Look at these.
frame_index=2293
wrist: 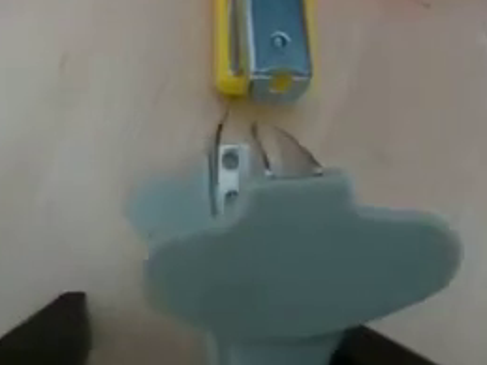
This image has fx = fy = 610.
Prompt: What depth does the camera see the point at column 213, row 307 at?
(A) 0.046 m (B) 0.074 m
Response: B

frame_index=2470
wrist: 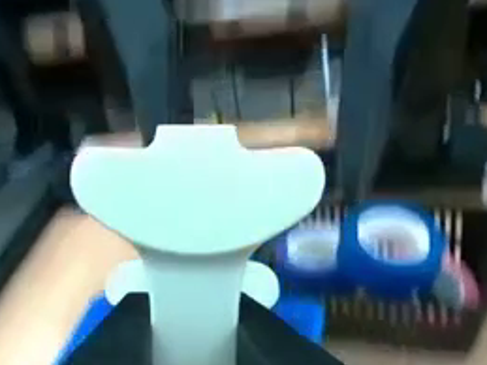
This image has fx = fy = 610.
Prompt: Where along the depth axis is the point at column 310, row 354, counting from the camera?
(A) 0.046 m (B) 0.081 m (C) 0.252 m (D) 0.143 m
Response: B

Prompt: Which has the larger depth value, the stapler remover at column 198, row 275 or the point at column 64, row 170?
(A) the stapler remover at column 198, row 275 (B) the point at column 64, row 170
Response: B

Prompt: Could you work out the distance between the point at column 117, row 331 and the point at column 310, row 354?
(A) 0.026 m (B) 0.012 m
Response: A

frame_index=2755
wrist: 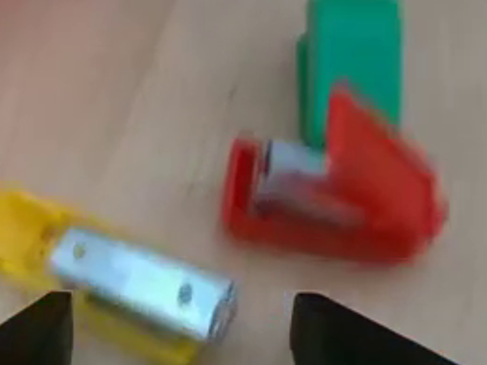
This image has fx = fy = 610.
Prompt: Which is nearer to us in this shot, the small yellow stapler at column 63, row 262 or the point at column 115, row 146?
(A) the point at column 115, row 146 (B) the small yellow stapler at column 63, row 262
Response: B

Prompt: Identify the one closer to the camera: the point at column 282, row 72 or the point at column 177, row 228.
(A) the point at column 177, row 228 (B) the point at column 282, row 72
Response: A

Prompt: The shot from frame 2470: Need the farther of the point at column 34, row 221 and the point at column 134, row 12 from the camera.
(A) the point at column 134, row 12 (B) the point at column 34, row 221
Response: B

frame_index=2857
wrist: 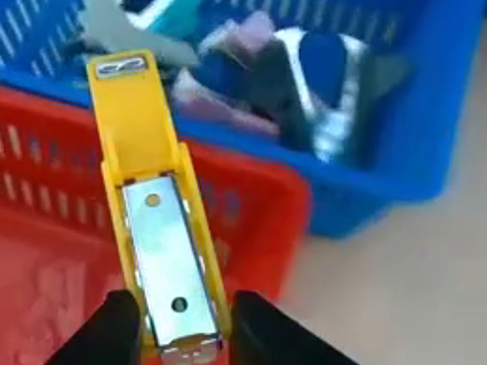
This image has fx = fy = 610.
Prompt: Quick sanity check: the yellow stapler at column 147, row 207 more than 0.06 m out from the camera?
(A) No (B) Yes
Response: B

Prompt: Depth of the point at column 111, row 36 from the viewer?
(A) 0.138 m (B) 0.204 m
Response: B

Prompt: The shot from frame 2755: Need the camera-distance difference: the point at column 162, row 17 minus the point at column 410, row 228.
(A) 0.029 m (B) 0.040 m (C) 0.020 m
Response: B

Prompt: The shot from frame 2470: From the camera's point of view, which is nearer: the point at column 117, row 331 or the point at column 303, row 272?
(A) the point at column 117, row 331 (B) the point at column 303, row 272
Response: A

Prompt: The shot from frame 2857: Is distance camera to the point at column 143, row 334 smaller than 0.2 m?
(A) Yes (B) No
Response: A

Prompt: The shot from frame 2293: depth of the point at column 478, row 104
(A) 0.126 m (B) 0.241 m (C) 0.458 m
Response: A

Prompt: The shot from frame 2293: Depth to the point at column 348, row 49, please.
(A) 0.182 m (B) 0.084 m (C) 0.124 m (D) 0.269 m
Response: C

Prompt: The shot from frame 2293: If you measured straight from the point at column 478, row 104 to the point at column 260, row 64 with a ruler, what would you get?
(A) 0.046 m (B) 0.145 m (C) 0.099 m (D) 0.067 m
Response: A

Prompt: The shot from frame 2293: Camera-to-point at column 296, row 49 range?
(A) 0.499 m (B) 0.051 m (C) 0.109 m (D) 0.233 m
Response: C

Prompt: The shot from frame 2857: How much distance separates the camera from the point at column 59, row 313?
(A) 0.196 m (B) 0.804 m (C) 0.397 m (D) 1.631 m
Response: A

